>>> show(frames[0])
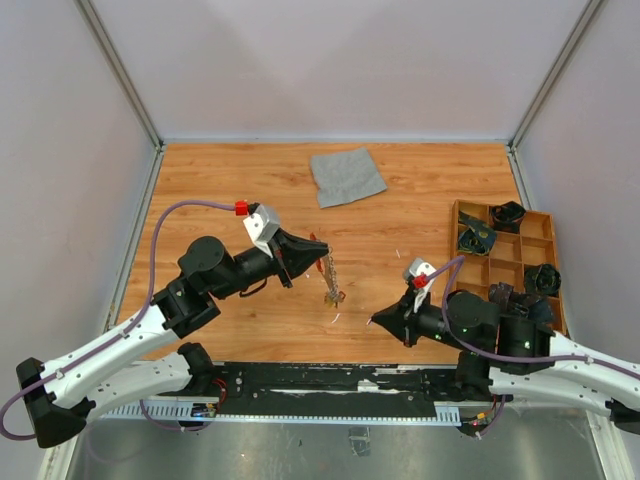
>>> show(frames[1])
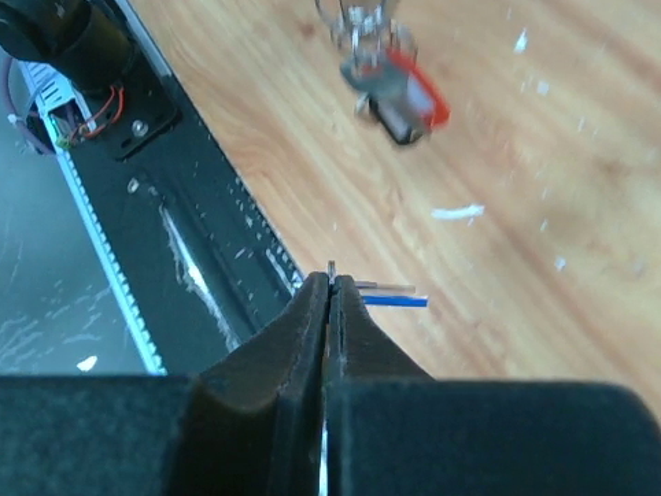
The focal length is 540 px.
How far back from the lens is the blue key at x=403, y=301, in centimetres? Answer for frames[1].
34.4
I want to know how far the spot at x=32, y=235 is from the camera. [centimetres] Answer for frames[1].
46.6
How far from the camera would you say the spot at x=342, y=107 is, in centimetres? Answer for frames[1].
40.5
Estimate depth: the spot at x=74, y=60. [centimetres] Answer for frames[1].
43.2
